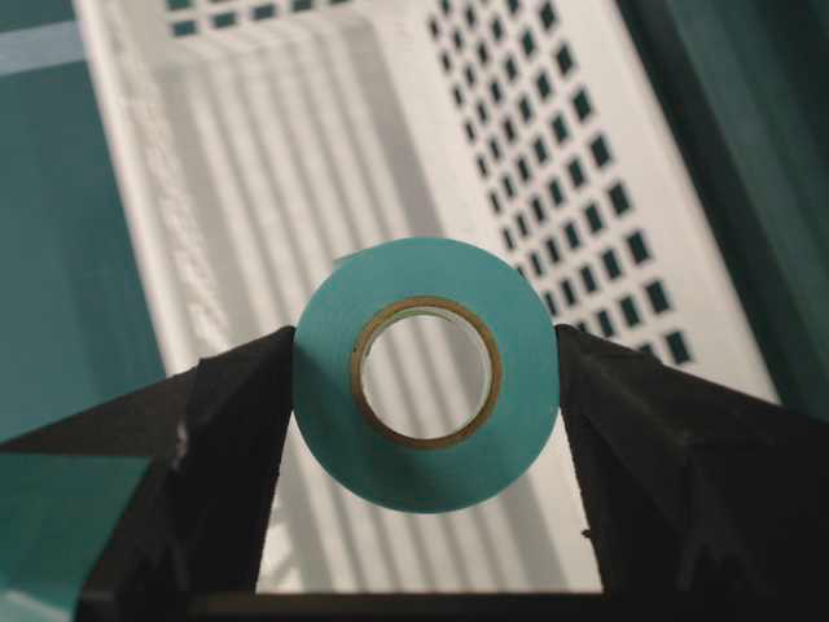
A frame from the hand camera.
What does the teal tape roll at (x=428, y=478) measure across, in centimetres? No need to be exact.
~5cm

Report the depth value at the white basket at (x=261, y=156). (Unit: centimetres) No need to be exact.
~34cm

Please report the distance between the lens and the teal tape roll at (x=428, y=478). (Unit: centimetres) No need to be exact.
~15cm

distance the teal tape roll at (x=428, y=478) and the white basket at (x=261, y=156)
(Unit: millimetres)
~220mm

